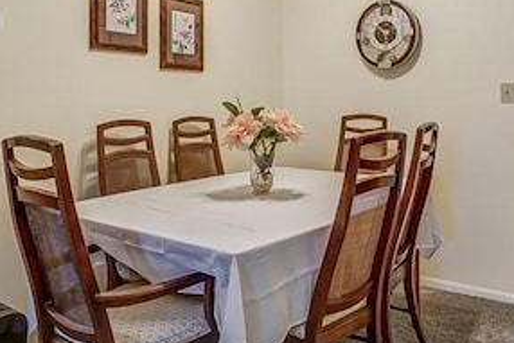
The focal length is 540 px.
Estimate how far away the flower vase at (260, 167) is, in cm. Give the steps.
Edge pixels: (263, 140), (263, 194)
Actual size ≈ 23.4 cm
Apparent size = 194 − 140 = 54 px
Distance = focal length × actual size ÷ apparent size = 540 × 23.4 ÷ 54 = 234.0 cm
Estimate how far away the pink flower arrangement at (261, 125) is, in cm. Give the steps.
Edge pixels: (225, 122), (302, 134)
Actual size ≈ 32.6 cm
Apparent size = √((302 − 225)² + (134 − 122)²) = 78 px
Distance = focal length × actual size ÷ apparent size = 540 × 32.6 ÷ 78 = 225.7 cm
